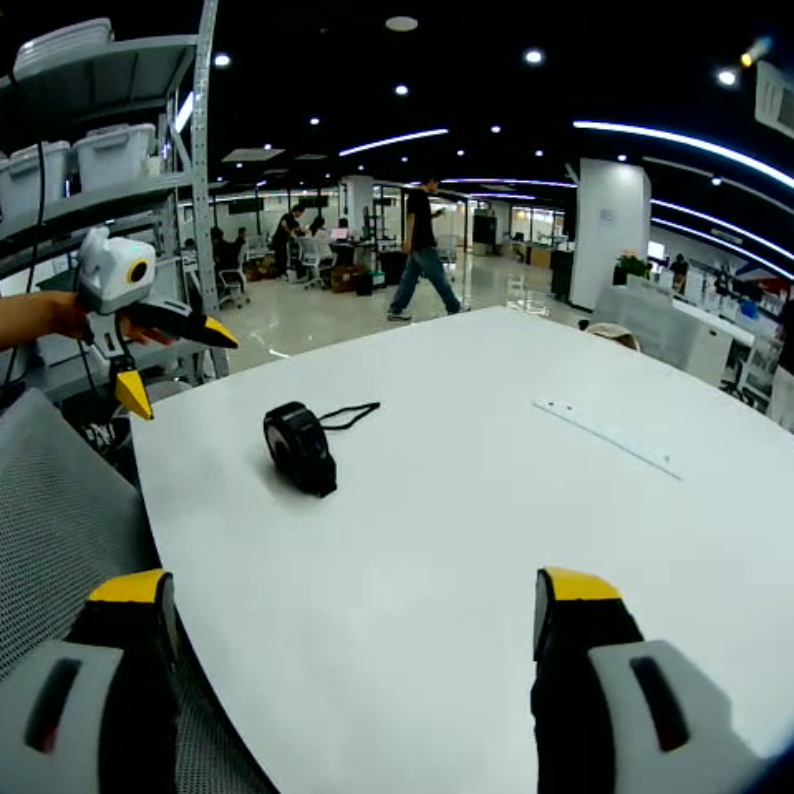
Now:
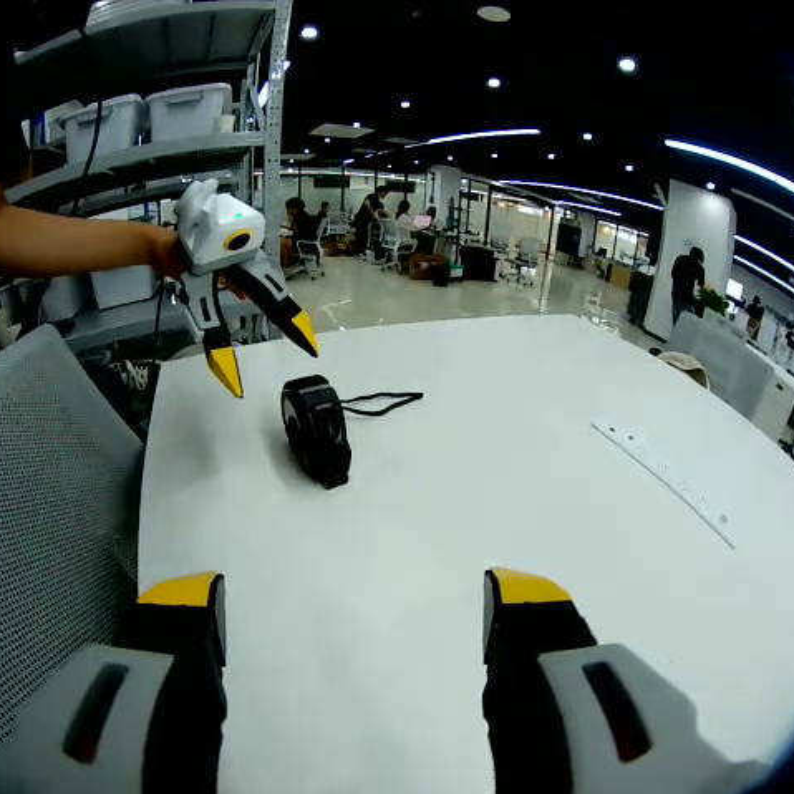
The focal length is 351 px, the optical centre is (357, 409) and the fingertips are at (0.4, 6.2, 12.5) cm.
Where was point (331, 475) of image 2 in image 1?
[324, 486]
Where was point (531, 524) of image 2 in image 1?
[500, 497]
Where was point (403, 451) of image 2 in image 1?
[376, 456]
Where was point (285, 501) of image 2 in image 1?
[283, 517]
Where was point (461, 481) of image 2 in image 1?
[432, 472]
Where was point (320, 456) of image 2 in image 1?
[311, 472]
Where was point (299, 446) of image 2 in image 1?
[288, 466]
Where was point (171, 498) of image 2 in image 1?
[183, 533]
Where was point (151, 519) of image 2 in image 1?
[169, 557]
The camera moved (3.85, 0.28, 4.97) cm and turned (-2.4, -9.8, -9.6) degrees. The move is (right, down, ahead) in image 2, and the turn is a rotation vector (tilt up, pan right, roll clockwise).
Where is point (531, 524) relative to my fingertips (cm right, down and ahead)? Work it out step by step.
In image 1: (500, 497)
Lens distortion: too large to triangulate
Depth by eye ≈ 28.7 cm
Right of the camera ≈ 16.2 cm
Down from the camera ≈ 10.7 cm
From the fingertips = (right, down, depth) − fingertips = (16.2, 10.7, 28.7) − (0.4, 6.2, 12.5) = (15.8, 4.5, 16.2) cm
Is that point where the fingertips would close? no
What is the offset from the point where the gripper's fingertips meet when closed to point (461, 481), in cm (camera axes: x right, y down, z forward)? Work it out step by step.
In image 1: (432, 472)
Lens distortion: too large to triangulate
Depth by eye ≈ 33.8 cm
Right of the camera ≈ 10.5 cm
Down from the camera ≈ 7.2 cm
From the fingertips = (right, down, depth) − fingertips = (10.5, 7.2, 33.8) − (0.4, 6.2, 12.5) = (10.1, 1.0, 21.3) cm
Is that point where the fingertips would close? no
